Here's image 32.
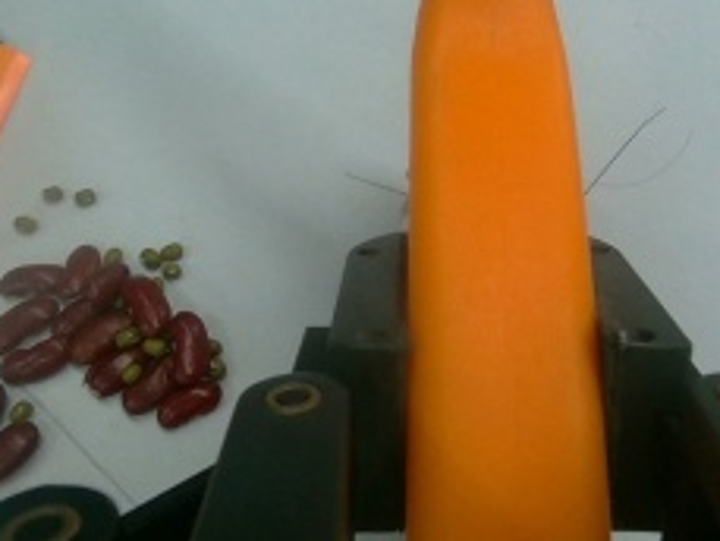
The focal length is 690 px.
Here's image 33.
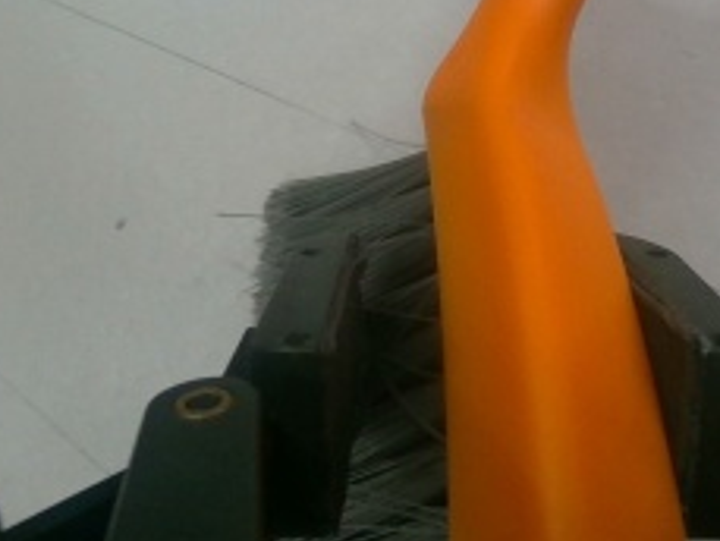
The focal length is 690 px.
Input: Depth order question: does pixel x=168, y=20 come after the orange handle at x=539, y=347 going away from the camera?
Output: Yes
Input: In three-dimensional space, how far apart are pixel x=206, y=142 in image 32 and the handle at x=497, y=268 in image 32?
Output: 12.7 centimetres
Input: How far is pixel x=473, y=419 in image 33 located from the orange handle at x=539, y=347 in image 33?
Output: 1.1 centimetres
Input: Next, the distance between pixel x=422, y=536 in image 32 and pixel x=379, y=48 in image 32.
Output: 16.4 centimetres
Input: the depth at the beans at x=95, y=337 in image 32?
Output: 16.3 centimetres
